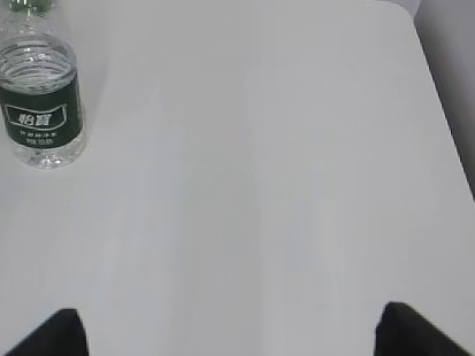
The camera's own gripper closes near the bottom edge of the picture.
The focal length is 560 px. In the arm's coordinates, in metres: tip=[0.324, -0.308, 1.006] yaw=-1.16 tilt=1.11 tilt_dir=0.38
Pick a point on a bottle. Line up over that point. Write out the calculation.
Bottle: at (25, 30)
Spot straight below the gripper: below the picture
Offset right in the picture ≈ -0.123 m
Offset up in the picture ≈ 0.275 m
Picture right, in the arm's axes = (cos(yaw), sin(yaw)) = (cos(-1.16), sin(-1.16)) = (0.399, -0.917)
Picture up, in the arm's axes = (-sin(yaw), cos(yaw)) = (0.917, 0.399)
Move = offset right * picture right + offset up * picture up = -0.123 * (0.399, -0.917) + 0.275 * (0.917, 0.399) = (0.203, 0.223) m
Target = tip + move = (0.324, -0.308) + (0.203, 0.223) = (0.527, -0.085) m
Length of the move = sqrt(0.203^2 + 0.223^2) = 0.302 m
Lined up before the move (within 0.02 m)? 0.302 >= 0.02, so no
